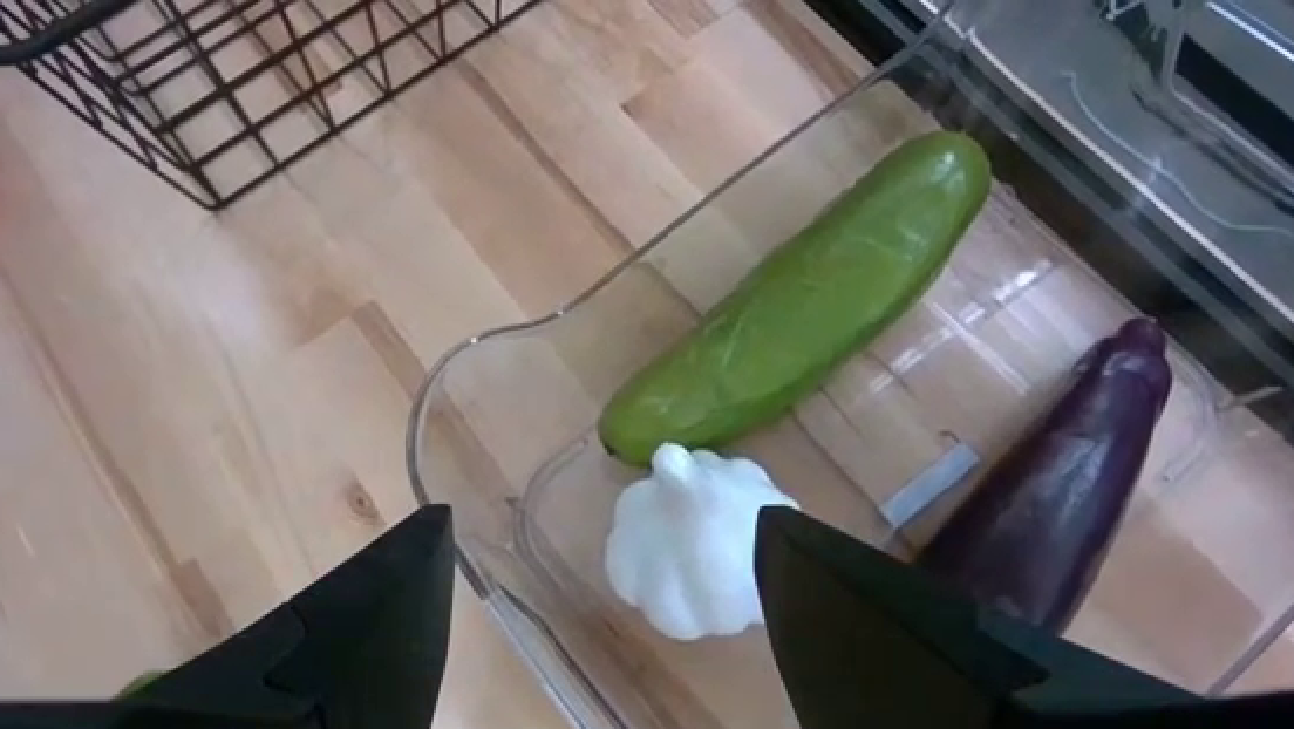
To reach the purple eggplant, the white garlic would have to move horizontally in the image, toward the right.
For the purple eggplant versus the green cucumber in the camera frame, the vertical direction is down.
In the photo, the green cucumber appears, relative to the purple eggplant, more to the left.
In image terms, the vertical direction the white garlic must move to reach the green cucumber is up.
